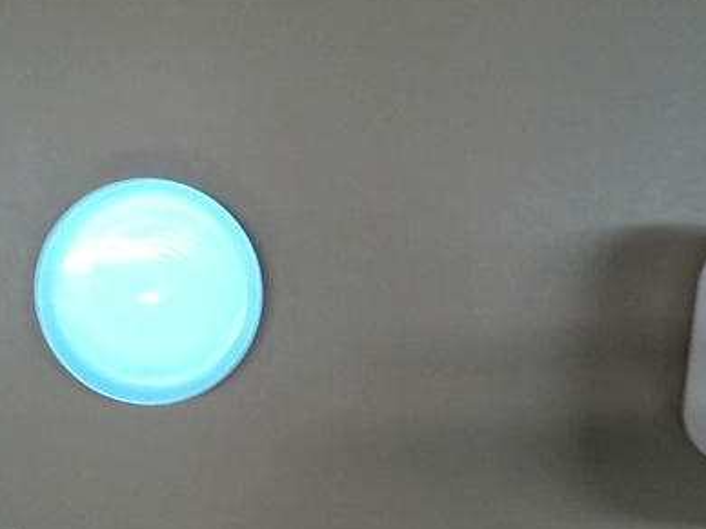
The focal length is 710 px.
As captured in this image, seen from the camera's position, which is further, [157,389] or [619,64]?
[619,64]

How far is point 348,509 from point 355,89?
35.9 centimetres

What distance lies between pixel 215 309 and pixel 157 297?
50mm

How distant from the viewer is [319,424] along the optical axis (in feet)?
1.958

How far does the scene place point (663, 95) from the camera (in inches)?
25.22

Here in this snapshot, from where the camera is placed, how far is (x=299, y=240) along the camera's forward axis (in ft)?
1.969

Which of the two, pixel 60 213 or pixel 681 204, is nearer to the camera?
pixel 60 213

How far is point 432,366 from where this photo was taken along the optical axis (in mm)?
610

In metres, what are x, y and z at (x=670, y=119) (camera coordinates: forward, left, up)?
(0.641, -0.269, 0.123)

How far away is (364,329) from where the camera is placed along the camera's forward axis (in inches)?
23.78

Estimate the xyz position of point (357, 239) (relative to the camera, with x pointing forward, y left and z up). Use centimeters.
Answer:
(60.6, -0.2, 2.1)

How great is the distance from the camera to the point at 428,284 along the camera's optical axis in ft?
2.007

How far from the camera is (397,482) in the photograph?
23.75 inches

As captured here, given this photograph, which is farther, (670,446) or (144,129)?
(670,446)

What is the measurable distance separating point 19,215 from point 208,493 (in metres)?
0.286

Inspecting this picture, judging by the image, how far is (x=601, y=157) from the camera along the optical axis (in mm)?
633

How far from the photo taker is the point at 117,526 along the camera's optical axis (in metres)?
0.574

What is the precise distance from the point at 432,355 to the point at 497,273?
9.0 cm

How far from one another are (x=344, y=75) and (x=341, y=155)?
0.067m

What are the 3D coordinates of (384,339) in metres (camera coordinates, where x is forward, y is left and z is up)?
(0.606, -0.026, -0.064)

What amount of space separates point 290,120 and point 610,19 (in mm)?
286
